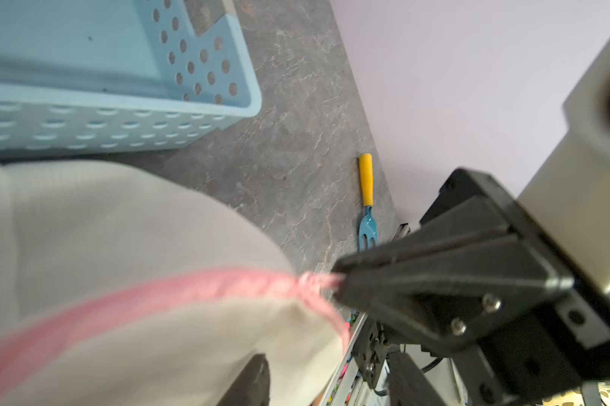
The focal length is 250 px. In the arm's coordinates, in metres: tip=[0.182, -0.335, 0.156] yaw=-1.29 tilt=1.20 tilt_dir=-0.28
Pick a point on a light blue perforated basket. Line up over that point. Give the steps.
Light blue perforated basket: at (86, 76)
Where the gripper would land: (157, 360)
Offset right in the picture ≈ -0.088 m
Offset up in the picture ≈ 0.156 m
Picture right, in the arm's axes = (cos(yaw), sin(yaw)) = (cos(-1.29), sin(-1.29)) = (0.277, -0.961)
Picture up, in the arm's axes = (-sin(yaw), cos(yaw)) = (0.961, 0.277)
Move = offset right × picture right + offset up × picture up = -0.088 × (0.277, -0.961) + 0.156 × (0.961, 0.277) = (0.126, 0.128) m
Goal = tip + move = (0.182, -0.335) + (0.126, 0.128) = (0.308, -0.207) m
Distance to move = √(0.126² + 0.128²) = 0.180 m
Already lined up (within 0.02 m)? 0.180 ≥ 0.02, so no
